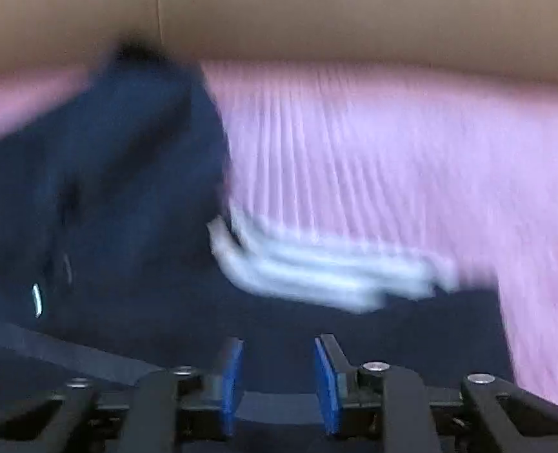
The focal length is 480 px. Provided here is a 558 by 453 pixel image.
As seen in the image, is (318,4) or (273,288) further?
(318,4)

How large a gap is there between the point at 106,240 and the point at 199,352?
10.4 centimetres

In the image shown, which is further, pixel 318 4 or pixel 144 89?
pixel 318 4

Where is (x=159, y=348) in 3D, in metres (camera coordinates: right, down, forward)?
(-0.064, 0.065, 0.245)

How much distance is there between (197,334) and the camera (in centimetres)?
25.5

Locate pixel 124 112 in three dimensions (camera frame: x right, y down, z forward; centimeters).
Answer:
(-13.3, -9.8, 38.9)

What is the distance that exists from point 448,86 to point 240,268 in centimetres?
41.9

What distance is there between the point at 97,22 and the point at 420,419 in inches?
23.74

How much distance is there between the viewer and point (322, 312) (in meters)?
0.27

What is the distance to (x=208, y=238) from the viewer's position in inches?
12.22

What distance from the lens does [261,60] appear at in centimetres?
57.5

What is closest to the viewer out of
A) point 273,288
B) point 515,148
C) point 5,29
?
point 273,288

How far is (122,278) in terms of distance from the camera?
0.28 m

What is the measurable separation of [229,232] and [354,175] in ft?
0.42

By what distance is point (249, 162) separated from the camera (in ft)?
1.35

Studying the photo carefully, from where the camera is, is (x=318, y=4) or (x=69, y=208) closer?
(x=69, y=208)

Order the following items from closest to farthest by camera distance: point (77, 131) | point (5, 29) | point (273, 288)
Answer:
point (273, 288)
point (77, 131)
point (5, 29)

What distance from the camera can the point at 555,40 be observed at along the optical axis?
555mm

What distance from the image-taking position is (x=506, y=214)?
1.175 ft

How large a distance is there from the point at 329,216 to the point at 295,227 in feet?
0.09

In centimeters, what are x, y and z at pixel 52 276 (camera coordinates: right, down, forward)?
(-14.1, 3.1, 27.5)

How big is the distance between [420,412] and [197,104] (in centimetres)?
40.5

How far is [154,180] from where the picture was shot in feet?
1.12
